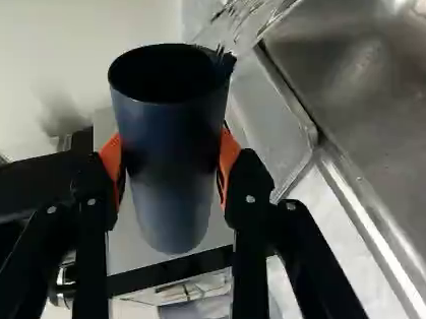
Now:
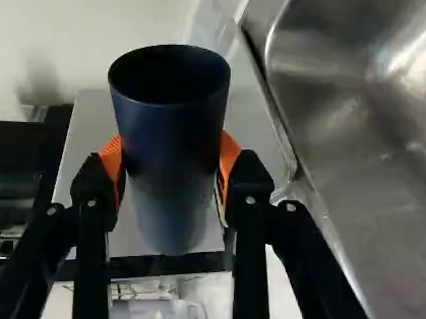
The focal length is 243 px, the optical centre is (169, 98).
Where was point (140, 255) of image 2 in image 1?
[188, 255]
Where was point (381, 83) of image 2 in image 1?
[393, 20]
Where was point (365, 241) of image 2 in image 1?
[411, 192]
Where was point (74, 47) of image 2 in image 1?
[80, 72]
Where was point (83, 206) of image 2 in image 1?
on the gripper
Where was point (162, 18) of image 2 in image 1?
[152, 21]
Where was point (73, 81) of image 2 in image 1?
[89, 104]
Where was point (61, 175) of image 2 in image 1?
hidden
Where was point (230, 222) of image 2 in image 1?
on the gripper
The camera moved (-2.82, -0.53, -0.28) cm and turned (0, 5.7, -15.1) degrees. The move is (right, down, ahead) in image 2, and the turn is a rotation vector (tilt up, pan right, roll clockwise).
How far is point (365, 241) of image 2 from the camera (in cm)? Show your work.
In image 1: (411, 192)
Lens distortion: too large to triangulate
Depth by eye ≈ 23.7 cm
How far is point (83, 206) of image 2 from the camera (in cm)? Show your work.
In image 1: it moves with the camera, so can't triangulate
Depth by eye ≈ 12.0 cm
